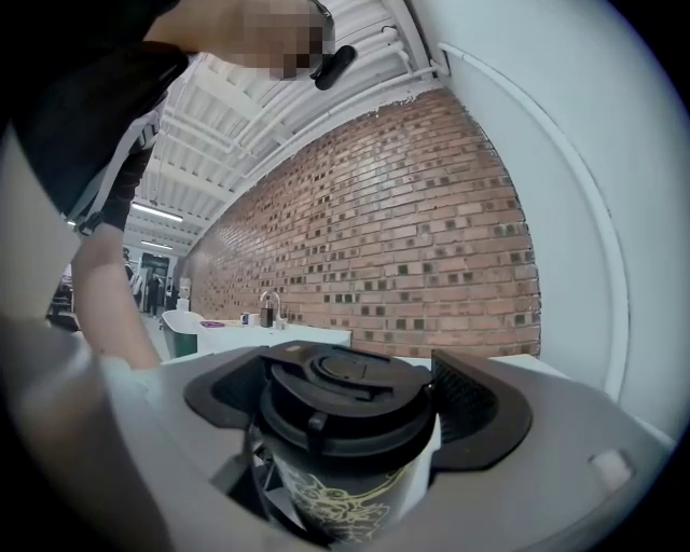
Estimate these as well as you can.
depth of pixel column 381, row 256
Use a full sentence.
Along the camera's viewing axis, pixel column 381, row 256 is 777 mm out.
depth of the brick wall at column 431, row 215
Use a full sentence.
Along the camera's viewing axis, the brick wall at column 431, row 215 is 681 mm out.
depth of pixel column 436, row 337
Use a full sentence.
Along the camera's viewing axis, pixel column 436, row 337 is 593 mm out.
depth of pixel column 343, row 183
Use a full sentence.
Along the camera's viewing axis, pixel column 343, row 183 is 989 mm out.
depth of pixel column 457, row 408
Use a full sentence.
Along the camera's viewing axis, pixel column 457, row 408 is 60 mm out.
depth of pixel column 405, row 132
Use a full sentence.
Along the camera's viewing axis, pixel column 405, row 132 is 815 mm out.
